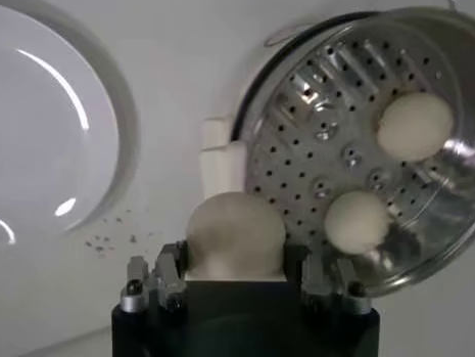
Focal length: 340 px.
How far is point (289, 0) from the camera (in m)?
0.462
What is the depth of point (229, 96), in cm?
49.5
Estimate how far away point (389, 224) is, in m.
0.434
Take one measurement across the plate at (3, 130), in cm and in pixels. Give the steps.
True size ≈ 32.4 cm
Edge pixels: (3, 7), (3, 242)
Size in the image = 242 − 7 = 235 px
